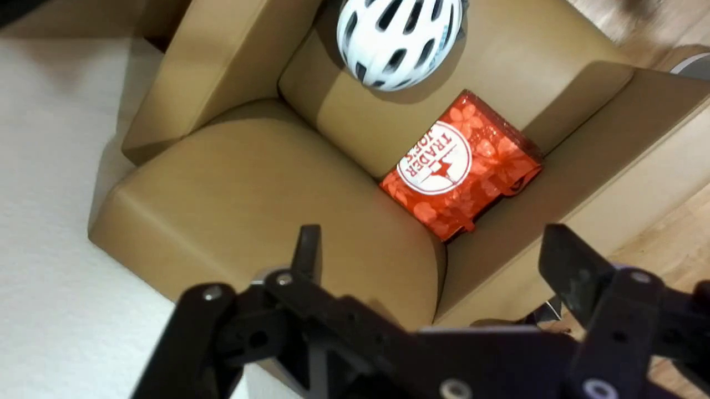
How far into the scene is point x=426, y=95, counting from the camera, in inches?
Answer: 32.9 in or so.
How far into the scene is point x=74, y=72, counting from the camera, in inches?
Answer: 32.7 in or so.
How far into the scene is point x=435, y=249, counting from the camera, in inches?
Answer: 35.6 in or so.
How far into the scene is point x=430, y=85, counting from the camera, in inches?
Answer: 32.6 in or so.
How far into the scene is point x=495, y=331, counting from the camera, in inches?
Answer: 3.9 in or so.
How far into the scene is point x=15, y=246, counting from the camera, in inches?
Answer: 23.0 in or so.
